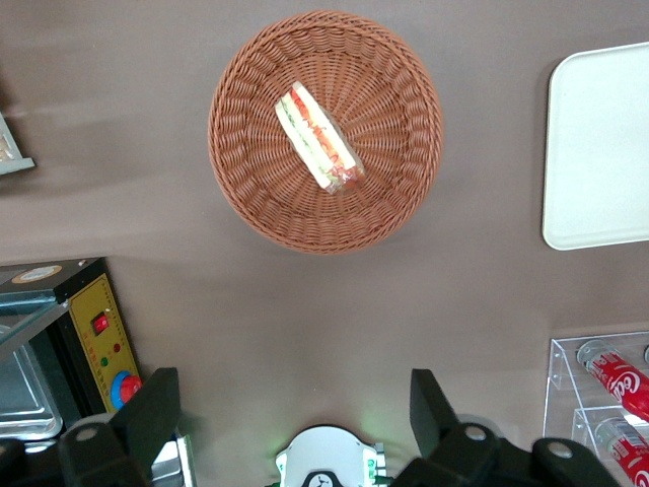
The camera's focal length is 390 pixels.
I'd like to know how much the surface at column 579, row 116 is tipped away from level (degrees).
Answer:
0°
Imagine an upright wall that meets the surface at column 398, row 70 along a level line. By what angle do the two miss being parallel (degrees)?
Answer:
24°
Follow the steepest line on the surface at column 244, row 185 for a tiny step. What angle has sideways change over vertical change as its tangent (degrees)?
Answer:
31°
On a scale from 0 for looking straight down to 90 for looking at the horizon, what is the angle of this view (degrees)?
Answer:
20°
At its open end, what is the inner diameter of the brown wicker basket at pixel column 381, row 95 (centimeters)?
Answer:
27.1 centimetres
